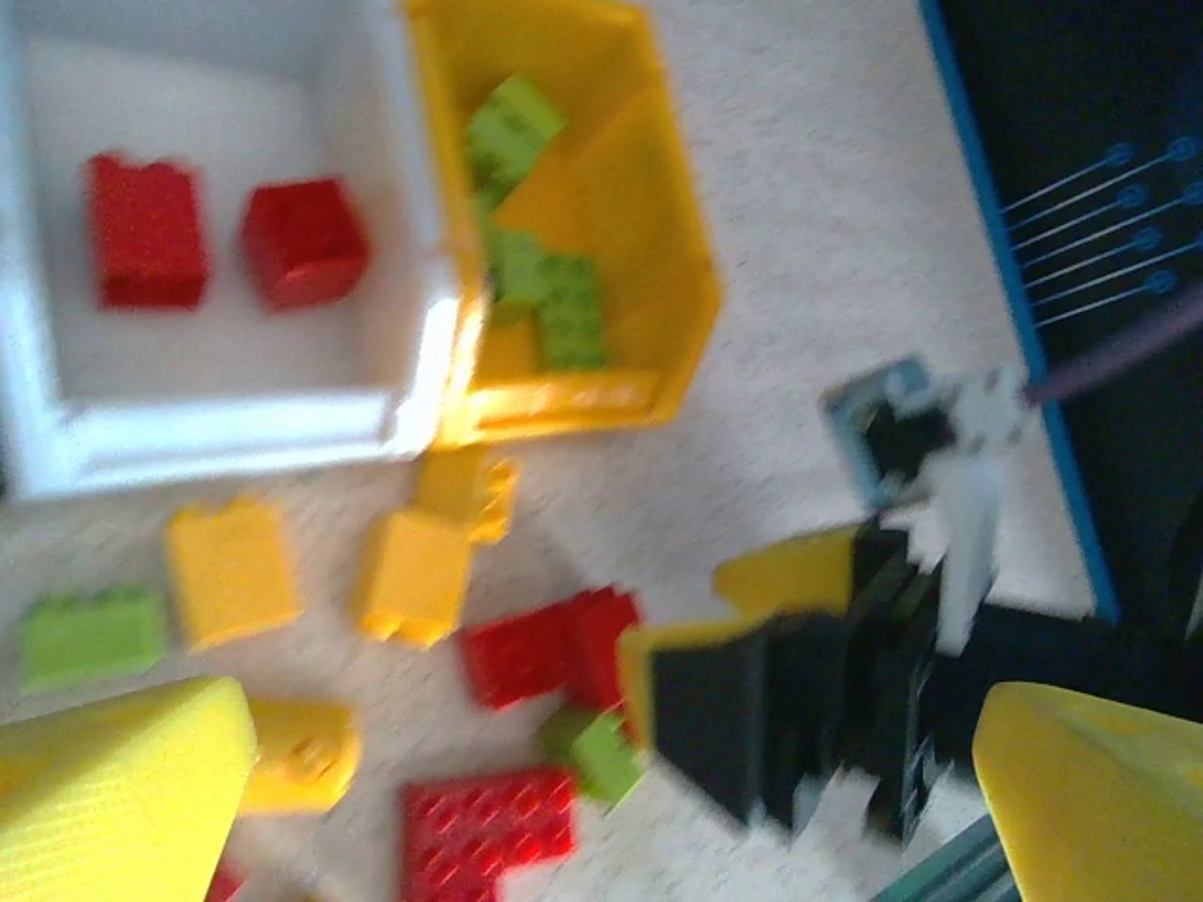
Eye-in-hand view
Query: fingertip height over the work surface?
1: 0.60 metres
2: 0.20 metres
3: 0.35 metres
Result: 2
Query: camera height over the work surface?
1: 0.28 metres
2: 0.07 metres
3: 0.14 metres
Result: 1
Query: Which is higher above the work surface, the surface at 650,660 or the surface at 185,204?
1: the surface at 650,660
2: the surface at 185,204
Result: 1
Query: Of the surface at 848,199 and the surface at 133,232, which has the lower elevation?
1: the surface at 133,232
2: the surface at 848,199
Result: 2
